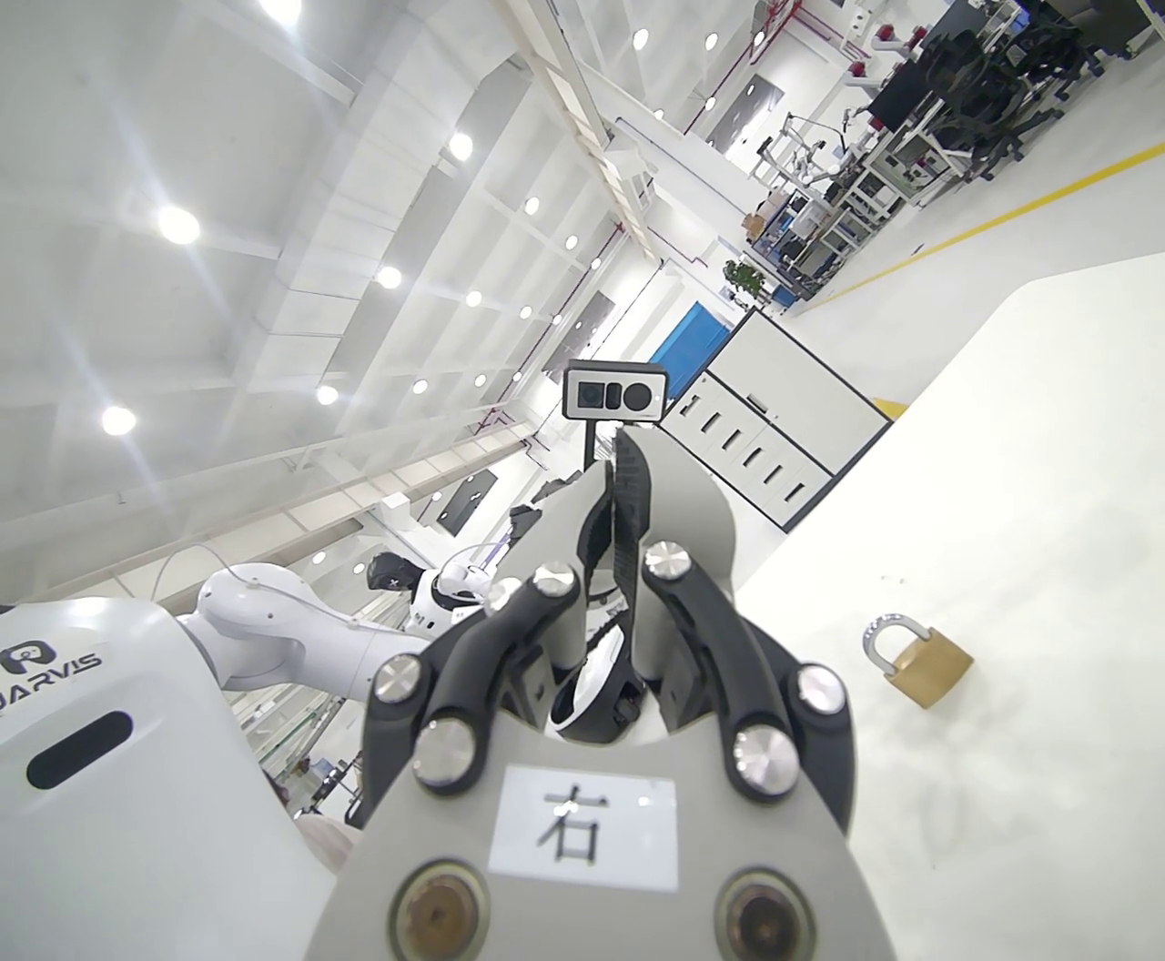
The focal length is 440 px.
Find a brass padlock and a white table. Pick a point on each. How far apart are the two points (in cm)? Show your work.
Brass padlock: pixel (926, 670), depth ≈ 25.4 cm
White table: pixel (1003, 440), depth ≈ 35.1 cm
Offset across the image ≈ 20.3 cm
Depth offset = 35.1 − 25.4 = 9.7 cm
Distance = √(offset across the image² + depth offset²) = √(20.3² + 9.7²) = 22.5 cm
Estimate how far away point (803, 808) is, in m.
0.061
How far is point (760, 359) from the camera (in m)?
2.136
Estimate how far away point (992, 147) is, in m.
3.404
